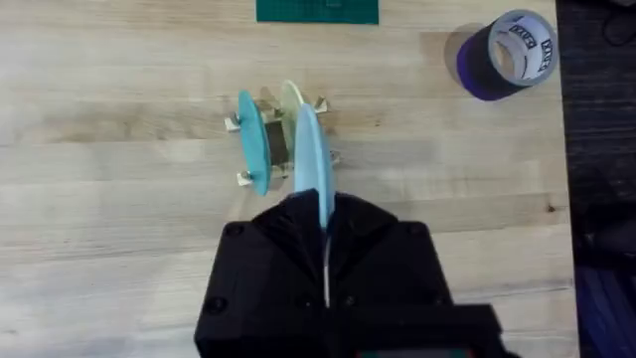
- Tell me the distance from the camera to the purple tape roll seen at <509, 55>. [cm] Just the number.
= 50.9
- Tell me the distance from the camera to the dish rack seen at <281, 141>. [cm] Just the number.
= 45.2
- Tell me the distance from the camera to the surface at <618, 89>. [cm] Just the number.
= 162.7
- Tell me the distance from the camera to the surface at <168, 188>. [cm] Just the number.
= 43.8
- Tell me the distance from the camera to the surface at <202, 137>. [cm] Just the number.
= 44.6
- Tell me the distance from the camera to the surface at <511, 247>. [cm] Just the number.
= 50.3
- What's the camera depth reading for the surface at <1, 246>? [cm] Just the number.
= 40.9
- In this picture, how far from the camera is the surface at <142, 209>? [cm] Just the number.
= 43.3
